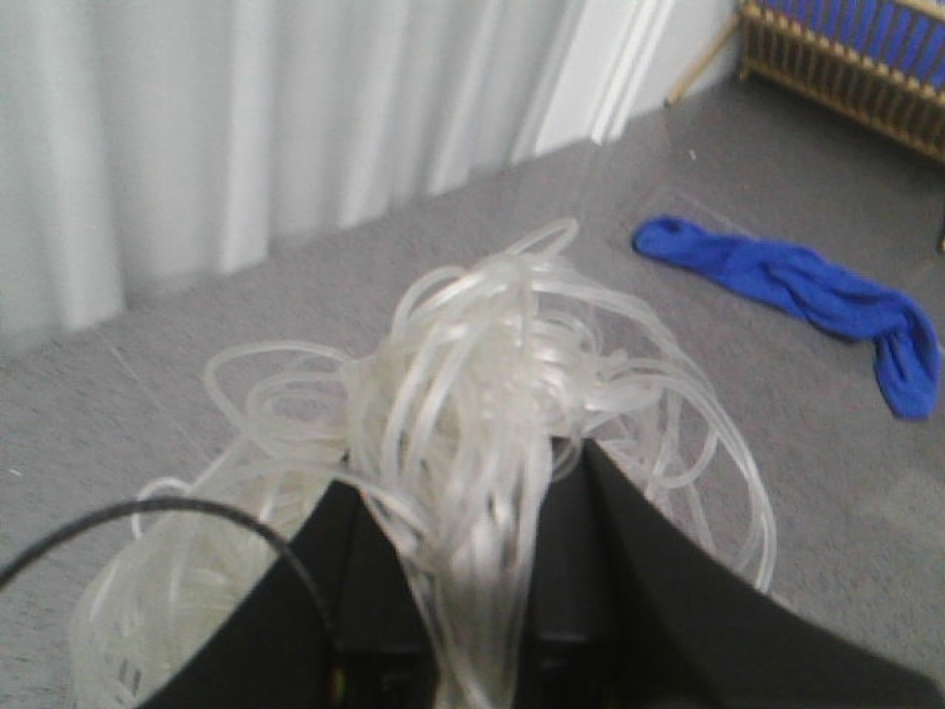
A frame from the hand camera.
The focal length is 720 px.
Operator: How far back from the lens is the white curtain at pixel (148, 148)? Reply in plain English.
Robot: 0.531 meters from the camera.
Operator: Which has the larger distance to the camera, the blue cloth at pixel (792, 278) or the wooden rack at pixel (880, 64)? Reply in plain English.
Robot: Looks like the wooden rack.
